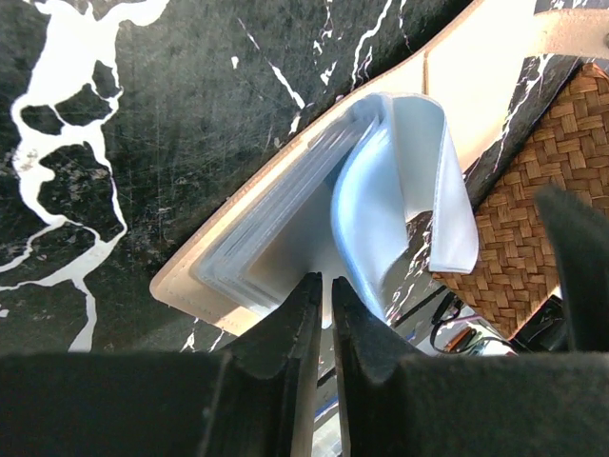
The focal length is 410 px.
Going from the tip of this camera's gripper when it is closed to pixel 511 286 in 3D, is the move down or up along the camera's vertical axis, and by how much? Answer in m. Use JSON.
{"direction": "down", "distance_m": 0.023}

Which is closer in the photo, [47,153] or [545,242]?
[47,153]

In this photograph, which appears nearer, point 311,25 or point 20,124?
point 20,124

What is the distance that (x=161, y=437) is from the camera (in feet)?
0.100

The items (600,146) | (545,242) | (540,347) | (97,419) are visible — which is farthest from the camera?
(540,347)

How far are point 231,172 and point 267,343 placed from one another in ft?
0.148

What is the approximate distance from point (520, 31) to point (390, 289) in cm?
18.1

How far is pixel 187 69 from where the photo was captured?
81 millimetres

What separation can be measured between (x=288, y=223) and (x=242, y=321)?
44 mm

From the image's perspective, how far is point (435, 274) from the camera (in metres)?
0.331

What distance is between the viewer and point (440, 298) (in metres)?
0.466

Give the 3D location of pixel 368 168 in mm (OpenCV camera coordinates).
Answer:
(20, -18, 125)

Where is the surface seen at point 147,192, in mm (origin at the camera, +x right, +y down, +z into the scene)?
(-35, -8, 93)

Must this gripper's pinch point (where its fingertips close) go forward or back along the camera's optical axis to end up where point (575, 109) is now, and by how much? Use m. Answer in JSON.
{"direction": "forward", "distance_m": 0.104}

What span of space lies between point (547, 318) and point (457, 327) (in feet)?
0.542

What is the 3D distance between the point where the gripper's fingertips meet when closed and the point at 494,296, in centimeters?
20.5

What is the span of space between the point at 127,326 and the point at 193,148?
5.7cm

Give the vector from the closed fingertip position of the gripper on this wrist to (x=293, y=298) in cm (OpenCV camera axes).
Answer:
(-1.0, 0.1, -3.3)

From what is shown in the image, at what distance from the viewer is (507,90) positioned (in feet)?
0.575

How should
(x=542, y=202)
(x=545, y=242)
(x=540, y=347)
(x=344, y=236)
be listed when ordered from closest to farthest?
1. (x=344, y=236)
2. (x=542, y=202)
3. (x=545, y=242)
4. (x=540, y=347)

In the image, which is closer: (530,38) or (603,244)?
(603,244)

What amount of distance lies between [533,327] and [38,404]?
1.783ft

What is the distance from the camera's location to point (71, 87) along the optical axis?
0.070 m

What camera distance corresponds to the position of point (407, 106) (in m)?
0.123

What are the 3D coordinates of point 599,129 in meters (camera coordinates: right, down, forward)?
(0.186, -0.063, 0.246)

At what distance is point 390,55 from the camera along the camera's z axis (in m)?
0.119

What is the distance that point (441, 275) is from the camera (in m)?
0.327
